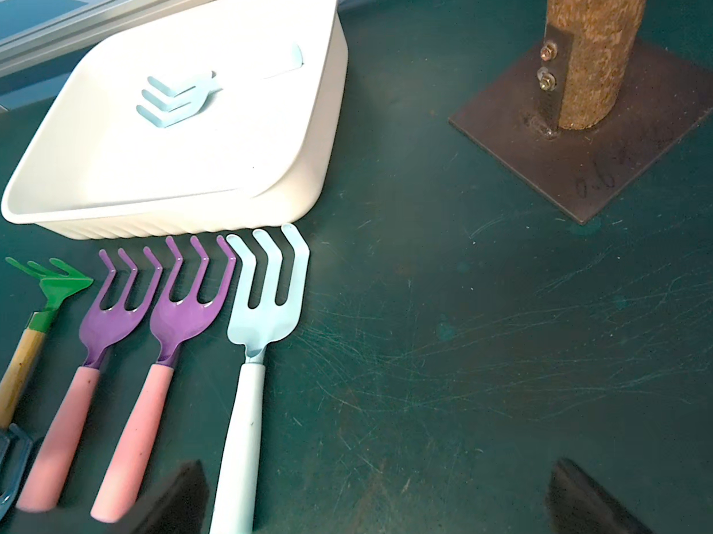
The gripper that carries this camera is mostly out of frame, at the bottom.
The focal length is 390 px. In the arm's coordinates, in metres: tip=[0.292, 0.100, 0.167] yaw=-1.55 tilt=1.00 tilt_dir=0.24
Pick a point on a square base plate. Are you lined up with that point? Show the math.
Square base plate: at (651, 141)
Where the gripper would land if it went straight down: (453, 499)
Gap right in the picture ≈ 0.163 m
Gap up in the picture ≈ 0.212 m
Picture right, in the arm's axes = (cos(yaw), sin(yaw)) = (cos(-1.55), sin(-1.55)) = (0.021, -1.000)
Picture up, in the arm's axes = (-sin(yaw), cos(yaw)) = (1.000, 0.021)
Move = gap right × picture right + gap up × picture up = 0.163 × (0.021, -1.000) + 0.212 × (1.000, 0.021) = (0.215, -0.159) m
Goal = tip + move = (0.292, 0.100) + (0.215, -0.159) = (0.507, -0.059) m
Length of the move = √(0.215² + (-0.159)²) = 0.267 m
Lined up (within 0.02 m)? 0.267 ≥ 0.02, so no
